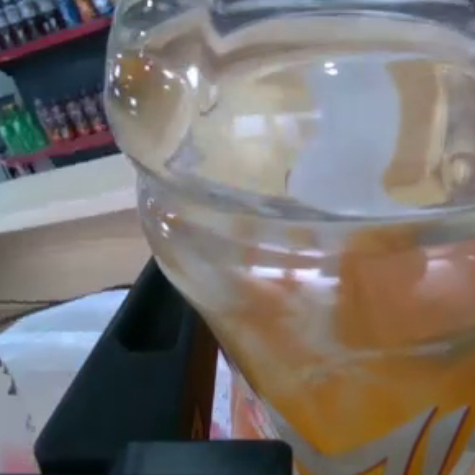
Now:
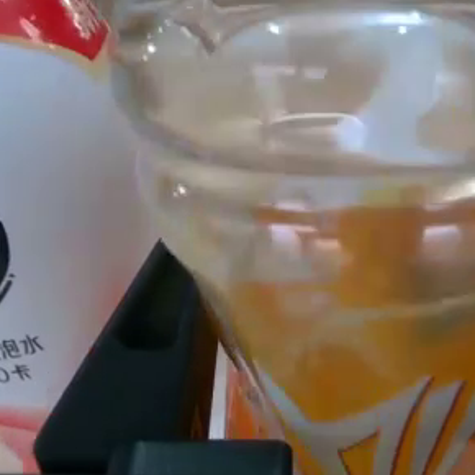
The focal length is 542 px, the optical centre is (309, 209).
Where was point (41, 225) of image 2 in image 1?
out of view
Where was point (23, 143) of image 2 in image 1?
out of view
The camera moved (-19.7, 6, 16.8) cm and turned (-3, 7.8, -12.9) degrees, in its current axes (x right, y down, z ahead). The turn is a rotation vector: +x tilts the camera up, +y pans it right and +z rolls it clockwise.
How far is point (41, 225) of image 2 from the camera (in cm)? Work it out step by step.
Same point in image 1: out of view, so can't triangulate
Depth by eye: about 10.3 cm
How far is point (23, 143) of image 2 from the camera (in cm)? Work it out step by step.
Same point in image 1: out of view, so can't triangulate
Depth by eye: about 9.7 cm
